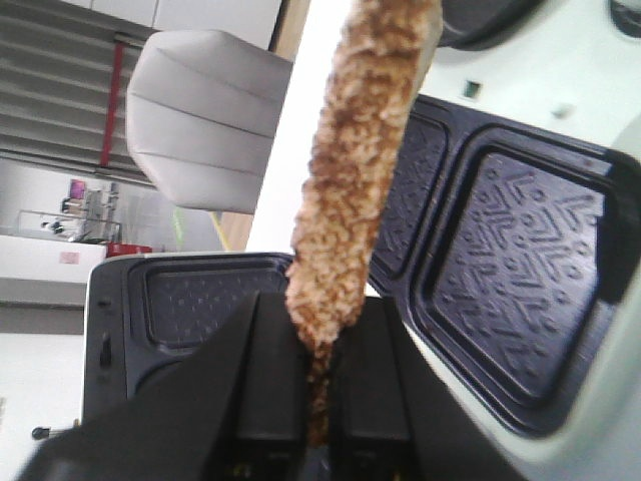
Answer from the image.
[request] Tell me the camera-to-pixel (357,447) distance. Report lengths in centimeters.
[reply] 7.2
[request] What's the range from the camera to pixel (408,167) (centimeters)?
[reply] 34.5
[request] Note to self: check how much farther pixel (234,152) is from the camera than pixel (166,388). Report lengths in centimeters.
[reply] 136.6
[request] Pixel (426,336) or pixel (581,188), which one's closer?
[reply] pixel (581,188)
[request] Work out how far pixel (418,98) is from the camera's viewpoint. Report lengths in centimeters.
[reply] 34.1
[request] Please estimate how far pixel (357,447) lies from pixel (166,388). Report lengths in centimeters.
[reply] 3.0
